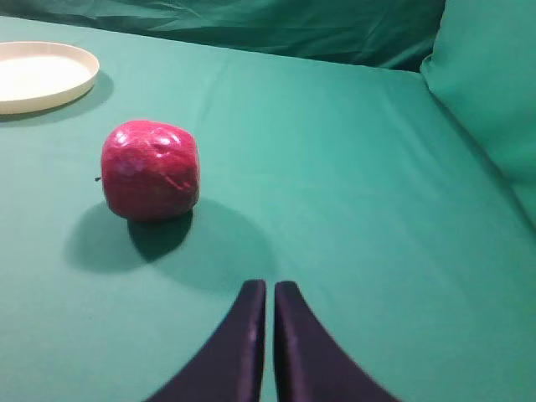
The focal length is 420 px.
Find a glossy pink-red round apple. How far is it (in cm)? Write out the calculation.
Pixel: (149, 171)
Edges: (147, 220), (153, 121)
Apparent size = sqrt((153 - 147)**2 + (220 - 121)**2) = 99 px
Actual size ~ 7.5 cm
Depth = focal length * actual size / apparent size = 420 * 7.5 / 99 = 31.8 cm
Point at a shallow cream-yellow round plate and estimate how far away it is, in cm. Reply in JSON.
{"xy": [41, 76], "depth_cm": 52.8}
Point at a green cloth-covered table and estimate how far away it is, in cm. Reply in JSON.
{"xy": [352, 193], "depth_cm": 40.1}
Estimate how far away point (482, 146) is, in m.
0.479
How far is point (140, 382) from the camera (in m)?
0.240
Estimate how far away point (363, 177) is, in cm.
42.3
